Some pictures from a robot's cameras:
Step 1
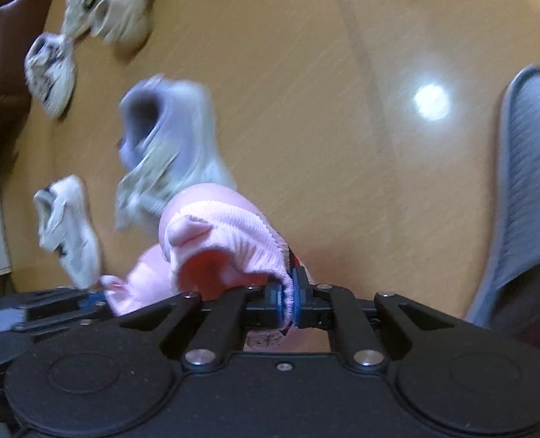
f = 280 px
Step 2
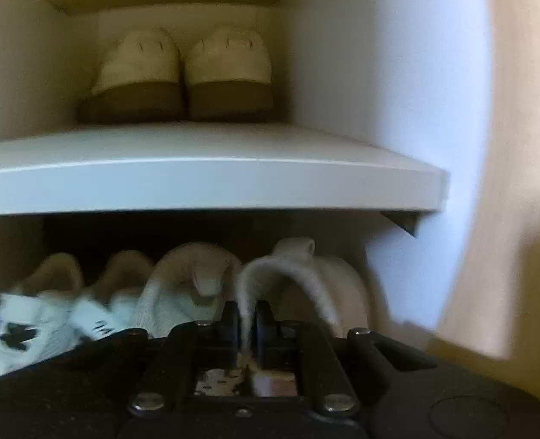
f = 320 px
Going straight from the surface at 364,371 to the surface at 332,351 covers 1.1 centimeters.
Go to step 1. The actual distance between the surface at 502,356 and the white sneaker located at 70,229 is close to 41.1 centimeters.
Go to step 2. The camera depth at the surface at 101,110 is 26.1 centimeters.
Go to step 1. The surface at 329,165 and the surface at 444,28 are 16.8 centimeters apart.
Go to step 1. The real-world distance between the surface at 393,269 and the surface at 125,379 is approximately 22.1 centimeters.
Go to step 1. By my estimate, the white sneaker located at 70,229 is 30.5 centimeters from the camera.
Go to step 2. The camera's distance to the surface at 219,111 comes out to 26.4 centimeters.
